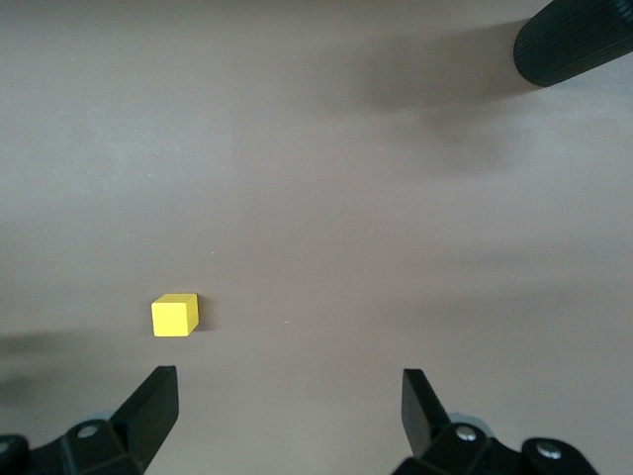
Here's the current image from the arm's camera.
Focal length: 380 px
If the arm reached for the image centre instead of the block at <174, 311>, which way would it be off from the block at <174, 311>, left or right?
(1) right
(2) left
(1) right
To find the block at <174, 311> in the image after spotting the black cylinder at <572, 37>, should I look right or left?
(1) left
(2) right
(1) left
From the wrist camera's view, which side of the black cylinder at <572, 37> faces away from the gripper: left or right?
(1) left
(2) right
(2) right
